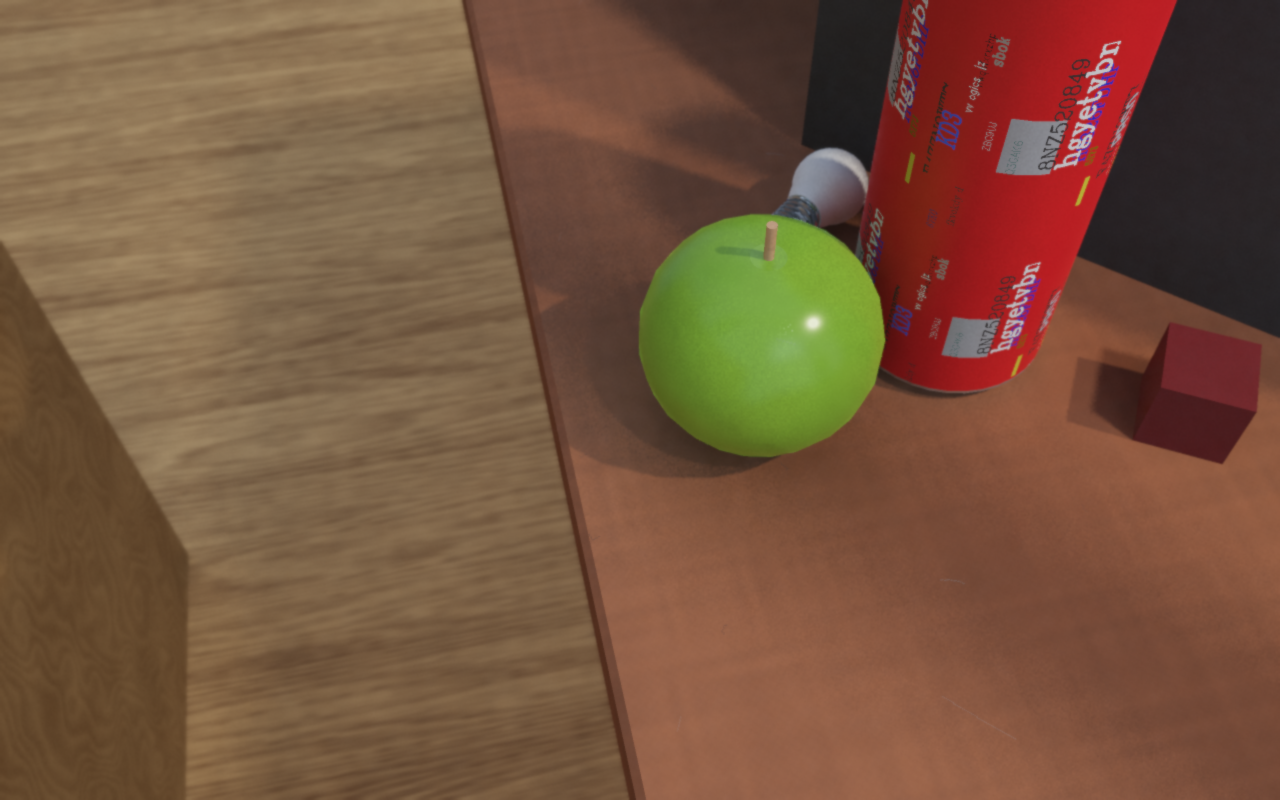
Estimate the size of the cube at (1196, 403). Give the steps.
Real size: about 3.1 cm
Edges: (1184, 453), (1214, 333)
Size in the image = sqrt((1214 - 1184)^2 + (453 - 333)^2) = 124 px
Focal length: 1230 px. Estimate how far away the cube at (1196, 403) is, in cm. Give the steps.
Distance from the camera = focal length * real size / size in the image = 1230 * 3.1 / 124 = 30.8 cm
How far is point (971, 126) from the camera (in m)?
0.25
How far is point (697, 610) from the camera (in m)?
0.29
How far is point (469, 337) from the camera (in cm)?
133.5
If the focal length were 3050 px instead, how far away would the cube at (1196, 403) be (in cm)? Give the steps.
Distance from the camera = focal length * real size / size in the image = 3050 * 3.1 / 124 = 76.2 cm
